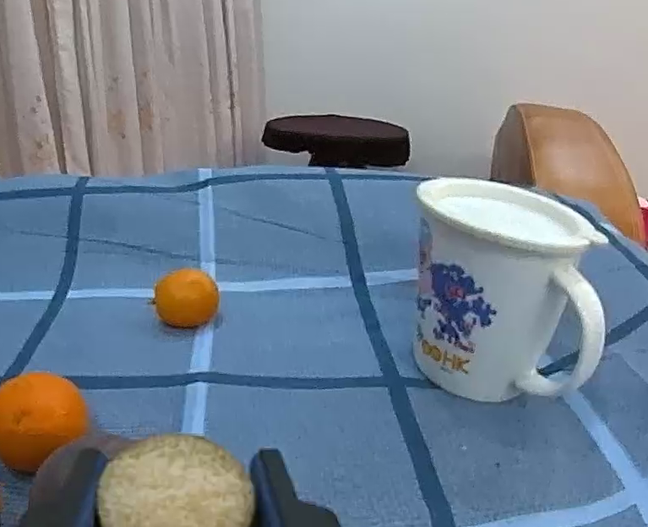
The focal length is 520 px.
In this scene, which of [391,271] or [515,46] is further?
[515,46]

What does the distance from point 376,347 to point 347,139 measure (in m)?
1.77

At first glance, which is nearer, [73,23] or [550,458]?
[550,458]

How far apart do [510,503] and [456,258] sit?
0.370 ft

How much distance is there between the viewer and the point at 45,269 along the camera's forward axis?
0.35m

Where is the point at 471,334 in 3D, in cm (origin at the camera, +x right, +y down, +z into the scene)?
(7.5, 3.3, 25.1)

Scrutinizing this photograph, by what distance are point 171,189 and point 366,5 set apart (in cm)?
226.9

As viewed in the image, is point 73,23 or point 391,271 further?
point 73,23

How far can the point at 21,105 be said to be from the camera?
1.24 m

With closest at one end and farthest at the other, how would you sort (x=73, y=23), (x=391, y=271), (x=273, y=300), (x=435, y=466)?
1. (x=435, y=466)
2. (x=273, y=300)
3. (x=391, y=271)
4. (x=73, y=23)

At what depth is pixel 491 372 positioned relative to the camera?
0.843 ft

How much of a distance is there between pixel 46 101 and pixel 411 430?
143.8 centimetres

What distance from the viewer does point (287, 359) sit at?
11.14 inches

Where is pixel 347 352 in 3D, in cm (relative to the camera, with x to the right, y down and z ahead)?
(1.4, 5.0, 29.5)

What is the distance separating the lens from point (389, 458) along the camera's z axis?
0.22 m

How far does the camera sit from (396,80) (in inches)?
94.49

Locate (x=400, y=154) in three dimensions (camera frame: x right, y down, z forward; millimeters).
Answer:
(322, -439, 2066)

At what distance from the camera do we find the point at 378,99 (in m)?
2.46

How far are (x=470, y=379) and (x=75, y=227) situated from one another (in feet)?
1.00

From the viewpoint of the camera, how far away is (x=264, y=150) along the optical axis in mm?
2632

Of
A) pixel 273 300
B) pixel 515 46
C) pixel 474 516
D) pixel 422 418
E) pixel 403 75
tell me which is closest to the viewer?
pixel 474 516

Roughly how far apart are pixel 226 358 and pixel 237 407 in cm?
4.2

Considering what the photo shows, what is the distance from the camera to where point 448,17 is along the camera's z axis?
2206 millimetres
